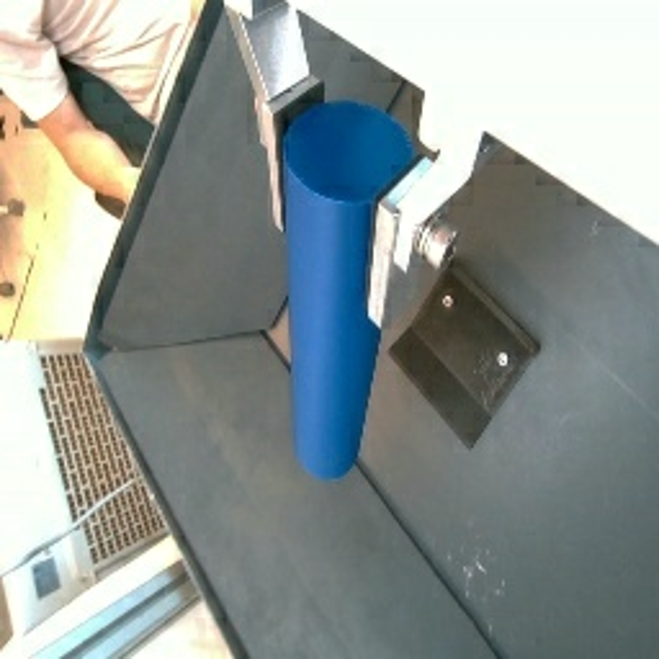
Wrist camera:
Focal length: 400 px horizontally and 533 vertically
Tell me which of point (601, 384) and point (132, 63) sits nearer to the lens.
point (601, 384)
From the camera, how far is point (19, 222) (mm)?
2404mm
What's the depth to point (590, 364) (mm)?
400mm
